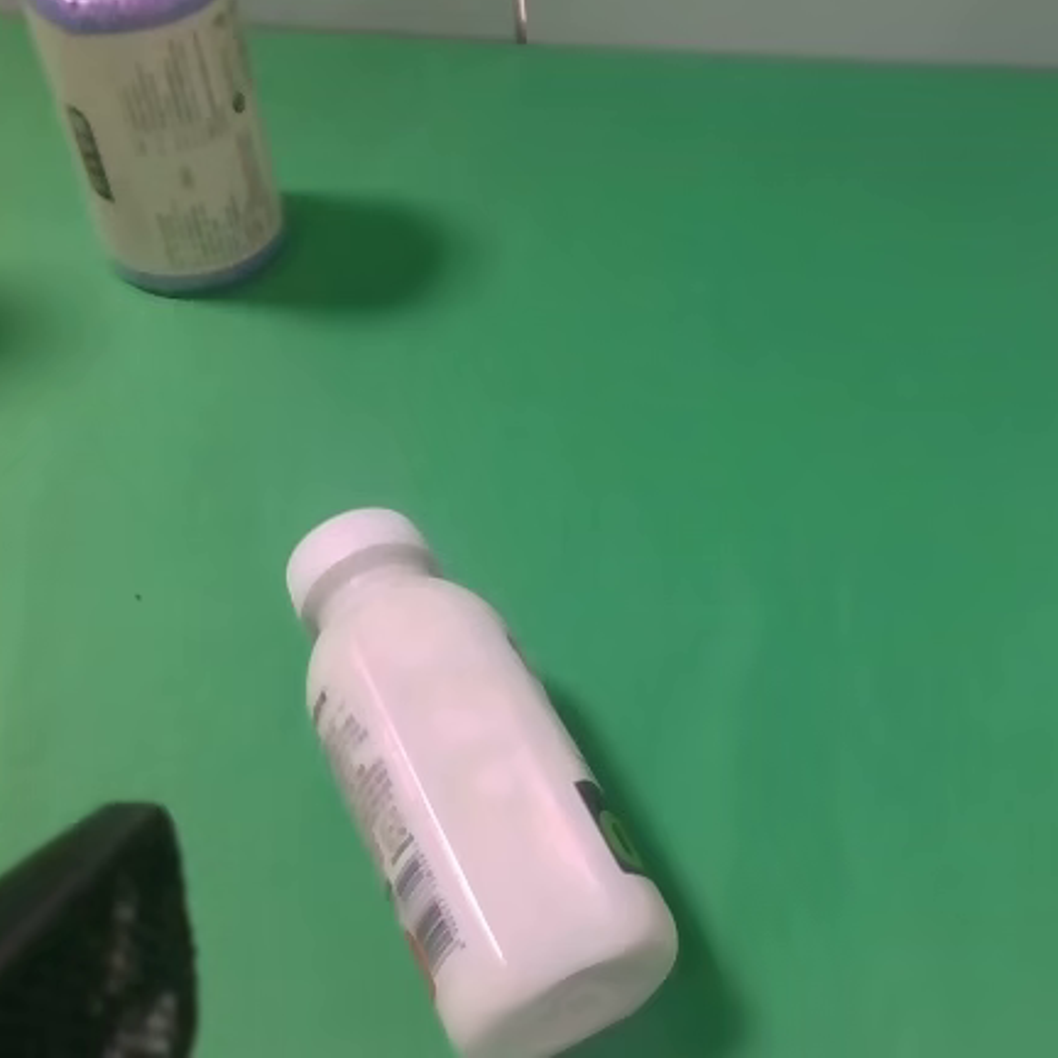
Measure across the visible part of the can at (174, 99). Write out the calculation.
True span ≈ 5.7 cm
Endpoints: (64, 123), (251, 84)
Span in the image = √((251 - 64)² + (123 - 84)²) = 191 px
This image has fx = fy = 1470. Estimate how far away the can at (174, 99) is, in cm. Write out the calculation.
Depth = focal length · true span / span in the image = 1470 · 5.7 / 191 = 43.9 cm
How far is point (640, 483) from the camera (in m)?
0.452
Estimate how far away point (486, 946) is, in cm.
30.5
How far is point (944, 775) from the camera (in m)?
0.385
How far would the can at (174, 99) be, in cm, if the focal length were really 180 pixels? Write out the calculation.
Depth = focal length · true span / span in the image = 180 · 5.7 / 191 = 5.4 cm
